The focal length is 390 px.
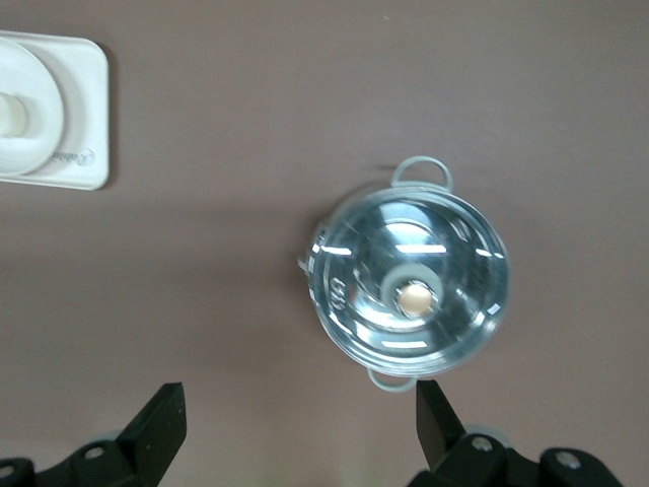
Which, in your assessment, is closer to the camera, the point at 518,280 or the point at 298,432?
the point at 518,280

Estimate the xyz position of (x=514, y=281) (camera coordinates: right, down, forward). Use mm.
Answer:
(290, 56, 604)

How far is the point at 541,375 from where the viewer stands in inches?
24.80

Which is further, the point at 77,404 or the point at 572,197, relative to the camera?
the point at 77,404

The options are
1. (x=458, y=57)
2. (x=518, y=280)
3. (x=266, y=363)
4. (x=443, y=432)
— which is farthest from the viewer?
(x=266, y=363)

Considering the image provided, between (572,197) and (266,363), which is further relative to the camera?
(266,363)

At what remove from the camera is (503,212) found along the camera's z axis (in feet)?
1.923

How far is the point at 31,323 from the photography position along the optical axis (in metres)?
0.673

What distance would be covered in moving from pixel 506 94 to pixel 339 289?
366 mm

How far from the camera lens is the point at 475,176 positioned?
57.9 centimetres

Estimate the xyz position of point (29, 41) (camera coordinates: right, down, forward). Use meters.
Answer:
(-0.444, -0.305, 0.583)

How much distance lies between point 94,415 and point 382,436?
0.515 m

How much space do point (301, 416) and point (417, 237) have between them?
367 millimetres

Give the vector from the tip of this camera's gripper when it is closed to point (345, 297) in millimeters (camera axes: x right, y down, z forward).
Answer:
(34, 9, 347)

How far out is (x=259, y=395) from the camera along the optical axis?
2.198ft

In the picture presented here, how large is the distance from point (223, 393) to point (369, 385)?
0.824ft

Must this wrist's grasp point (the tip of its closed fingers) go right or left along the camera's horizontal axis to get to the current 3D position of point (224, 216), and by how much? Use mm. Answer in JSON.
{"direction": "left", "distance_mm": 150}

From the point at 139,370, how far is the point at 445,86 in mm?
676

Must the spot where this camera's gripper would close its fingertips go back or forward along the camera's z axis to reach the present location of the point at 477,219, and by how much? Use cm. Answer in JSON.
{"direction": "forward", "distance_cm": 29.9}

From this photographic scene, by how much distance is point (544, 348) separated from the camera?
621 mm

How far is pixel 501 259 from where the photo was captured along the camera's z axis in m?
0.474

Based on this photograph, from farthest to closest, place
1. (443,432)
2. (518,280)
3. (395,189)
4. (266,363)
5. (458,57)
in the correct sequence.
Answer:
1. (266,363)
2. (518,280)
3. (458,57)
4. (395,189)
5. (443,432)

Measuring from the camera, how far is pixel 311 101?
57.5 centimetres

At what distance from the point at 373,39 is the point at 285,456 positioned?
69.3cm

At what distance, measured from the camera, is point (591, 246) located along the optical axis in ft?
1.923

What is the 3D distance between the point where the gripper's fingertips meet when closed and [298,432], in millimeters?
581

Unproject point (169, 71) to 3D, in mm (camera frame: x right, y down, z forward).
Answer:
(-234, -259, 580)
